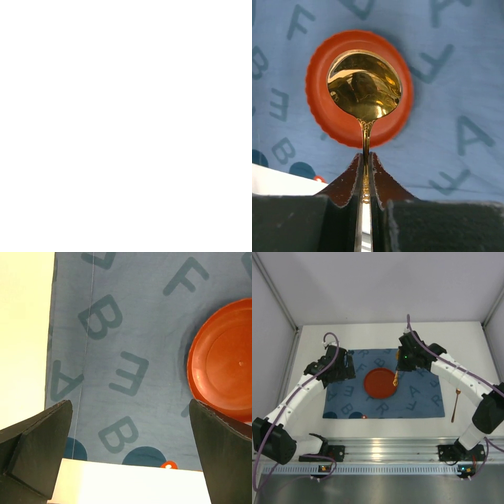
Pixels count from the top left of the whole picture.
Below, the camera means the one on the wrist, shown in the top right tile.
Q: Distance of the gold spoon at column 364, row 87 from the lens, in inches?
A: Around 5.6 inches.
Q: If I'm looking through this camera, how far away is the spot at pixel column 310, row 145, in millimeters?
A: Around 382 millimeters.
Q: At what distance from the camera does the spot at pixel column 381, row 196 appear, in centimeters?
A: Around 7.5 centimeters.
